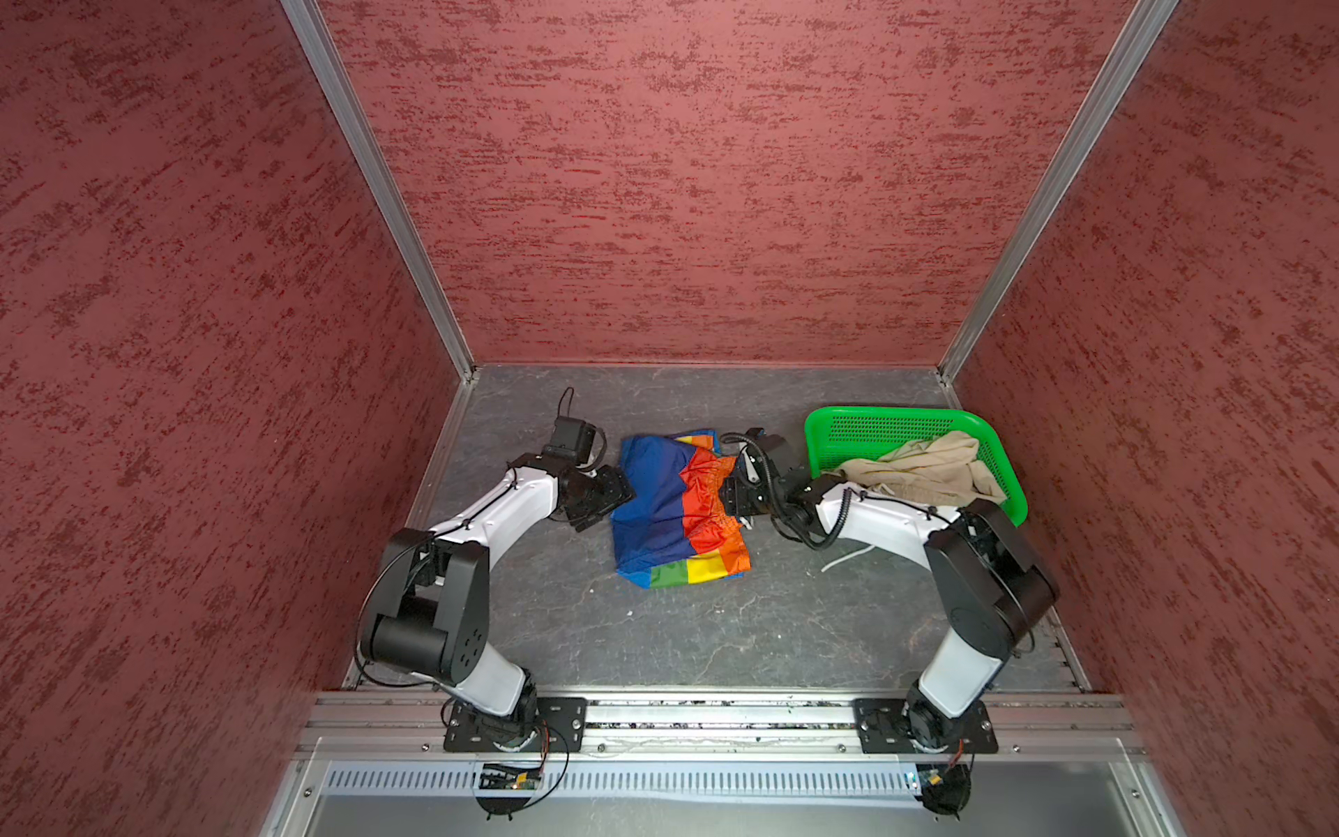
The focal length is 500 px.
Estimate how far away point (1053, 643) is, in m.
0.866
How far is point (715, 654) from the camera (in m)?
0.821
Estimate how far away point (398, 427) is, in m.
0.996
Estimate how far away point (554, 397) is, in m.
1.183
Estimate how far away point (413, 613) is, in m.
0.463
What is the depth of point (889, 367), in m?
1.269
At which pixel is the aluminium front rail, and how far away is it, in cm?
(337, 722), 76.1 cm
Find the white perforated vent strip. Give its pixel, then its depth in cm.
(582, 780), 71.3 cm
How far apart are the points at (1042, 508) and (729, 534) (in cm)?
60.3
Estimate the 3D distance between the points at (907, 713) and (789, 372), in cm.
73.4
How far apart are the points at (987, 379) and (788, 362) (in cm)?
44.7
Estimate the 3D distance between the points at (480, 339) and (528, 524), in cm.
75.6
